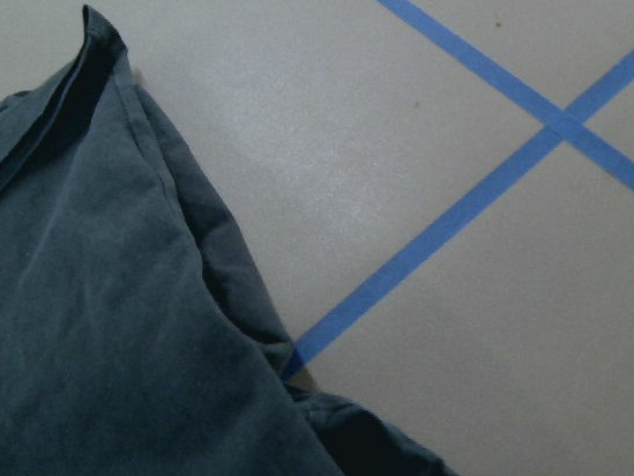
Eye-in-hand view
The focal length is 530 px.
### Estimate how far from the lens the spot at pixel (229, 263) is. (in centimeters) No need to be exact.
22 cm

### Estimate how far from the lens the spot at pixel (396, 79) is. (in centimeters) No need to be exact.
25 cm

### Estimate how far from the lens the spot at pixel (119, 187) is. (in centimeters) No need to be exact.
23 cm

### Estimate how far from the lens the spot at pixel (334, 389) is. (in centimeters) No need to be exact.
20 cm

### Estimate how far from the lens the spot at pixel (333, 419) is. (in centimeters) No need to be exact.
18 cm

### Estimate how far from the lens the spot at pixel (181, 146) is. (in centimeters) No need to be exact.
25 cm

